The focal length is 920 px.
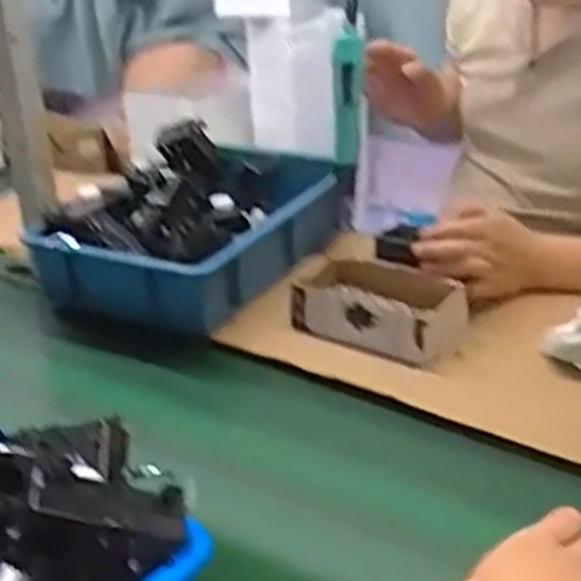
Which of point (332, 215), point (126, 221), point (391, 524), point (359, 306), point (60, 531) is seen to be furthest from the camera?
point (332, 215)

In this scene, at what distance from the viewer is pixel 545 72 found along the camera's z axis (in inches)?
47.36

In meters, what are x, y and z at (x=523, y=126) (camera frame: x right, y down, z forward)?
(0.312, -0.220, 1.248)

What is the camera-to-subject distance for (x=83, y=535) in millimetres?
597

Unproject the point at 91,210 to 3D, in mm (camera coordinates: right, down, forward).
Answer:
(-249, -100, 1149)

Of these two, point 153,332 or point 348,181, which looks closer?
point 153,332

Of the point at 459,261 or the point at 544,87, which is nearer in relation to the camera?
the point at 459,261

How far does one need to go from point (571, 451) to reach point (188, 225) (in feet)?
1.69

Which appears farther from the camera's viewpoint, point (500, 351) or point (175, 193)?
point (175, 193)

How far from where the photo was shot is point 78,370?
105.1 centimetres

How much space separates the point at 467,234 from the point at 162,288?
0.35 meters

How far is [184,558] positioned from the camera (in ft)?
1.93

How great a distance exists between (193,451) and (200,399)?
0.09 m

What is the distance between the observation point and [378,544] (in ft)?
2.59

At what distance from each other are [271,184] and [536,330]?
1.469 ft

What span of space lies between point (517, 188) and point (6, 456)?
0.79m

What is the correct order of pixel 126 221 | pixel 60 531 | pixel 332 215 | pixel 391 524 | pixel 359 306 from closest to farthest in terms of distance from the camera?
pixel 60 531
pixel 391 524
pixel 359 306
pixel 126 221
pixel 332 215

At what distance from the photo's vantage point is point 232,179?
4.248 ft

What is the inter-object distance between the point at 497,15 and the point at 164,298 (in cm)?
62.3

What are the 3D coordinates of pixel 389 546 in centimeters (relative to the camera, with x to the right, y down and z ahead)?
(8.5, 22.1, 78.3)

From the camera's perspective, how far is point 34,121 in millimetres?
1126

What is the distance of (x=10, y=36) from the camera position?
44.07 inches

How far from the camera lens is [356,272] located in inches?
42.49
